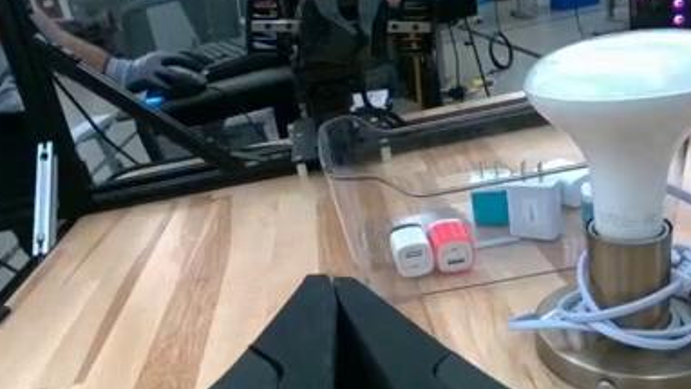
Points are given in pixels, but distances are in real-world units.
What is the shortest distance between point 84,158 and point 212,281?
1.108 feet

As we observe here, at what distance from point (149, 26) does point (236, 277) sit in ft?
5.00

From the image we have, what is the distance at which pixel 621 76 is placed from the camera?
0.918 feet

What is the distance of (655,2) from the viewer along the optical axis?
4062 mm

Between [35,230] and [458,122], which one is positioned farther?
[458,122]

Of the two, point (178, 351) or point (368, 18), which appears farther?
point (368, 18)

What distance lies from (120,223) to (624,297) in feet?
1.82

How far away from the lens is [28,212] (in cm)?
74.4

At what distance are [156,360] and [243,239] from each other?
195 millimetres

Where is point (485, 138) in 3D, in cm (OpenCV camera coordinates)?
(16.6, -6.7, 73.5)

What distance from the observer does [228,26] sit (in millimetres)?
1885

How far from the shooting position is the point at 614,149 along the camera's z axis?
290 mm

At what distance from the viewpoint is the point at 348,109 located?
0.73m

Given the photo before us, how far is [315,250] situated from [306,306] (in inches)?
17.88

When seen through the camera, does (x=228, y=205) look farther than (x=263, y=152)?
No

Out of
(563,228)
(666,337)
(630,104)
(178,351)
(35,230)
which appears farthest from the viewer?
(35,230)

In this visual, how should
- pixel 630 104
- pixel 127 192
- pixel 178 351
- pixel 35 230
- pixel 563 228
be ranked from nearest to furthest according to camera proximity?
pixel 630 104 → pixel 178 351 → pixel 563 228 → pixel 35 230 → pixel 127 192

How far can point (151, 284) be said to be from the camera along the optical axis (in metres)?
0.53

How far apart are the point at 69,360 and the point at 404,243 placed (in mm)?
275

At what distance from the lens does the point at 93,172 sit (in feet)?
2.60

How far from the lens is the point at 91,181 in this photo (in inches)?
29.81

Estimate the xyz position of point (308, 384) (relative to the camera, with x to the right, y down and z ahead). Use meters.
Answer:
(-0.004, 0.021, 0.066)

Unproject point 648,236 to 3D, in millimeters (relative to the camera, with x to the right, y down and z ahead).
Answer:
(153, 21, 320)
